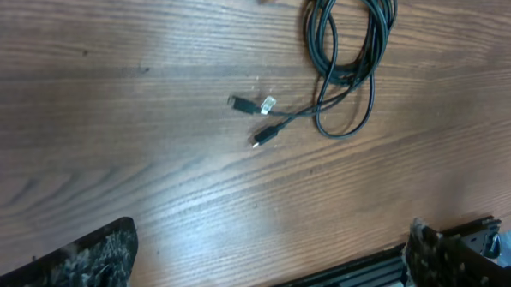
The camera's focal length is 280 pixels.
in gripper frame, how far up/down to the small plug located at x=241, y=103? Down by 2.1cm.
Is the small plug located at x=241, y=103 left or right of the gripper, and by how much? Left by 3.4cm.
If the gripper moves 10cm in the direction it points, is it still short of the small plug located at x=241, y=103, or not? Yes.
